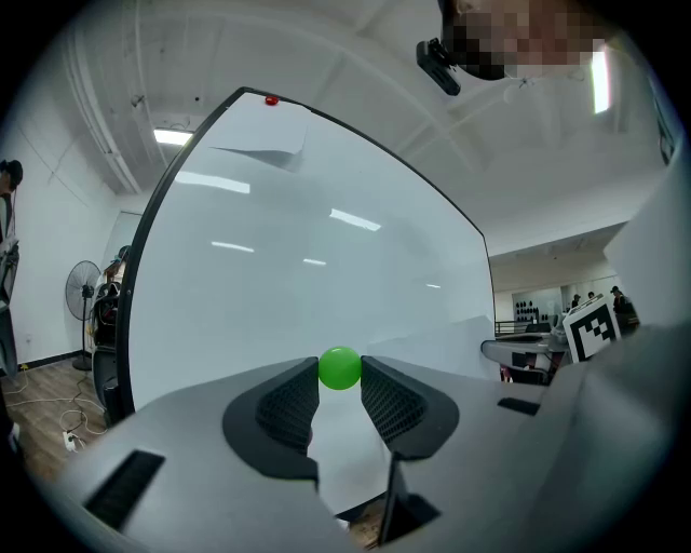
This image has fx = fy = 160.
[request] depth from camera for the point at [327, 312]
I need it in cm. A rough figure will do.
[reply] 21 centimeters.
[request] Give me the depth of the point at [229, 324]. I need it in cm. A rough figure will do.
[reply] 15 centimeters.
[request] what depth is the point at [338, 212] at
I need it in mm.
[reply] 253 millimeters.
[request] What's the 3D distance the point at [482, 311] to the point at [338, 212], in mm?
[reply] 674 millimeters.
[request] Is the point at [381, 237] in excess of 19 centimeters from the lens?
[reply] Yes.
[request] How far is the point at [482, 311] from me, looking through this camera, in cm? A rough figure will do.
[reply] 53 centimeters.
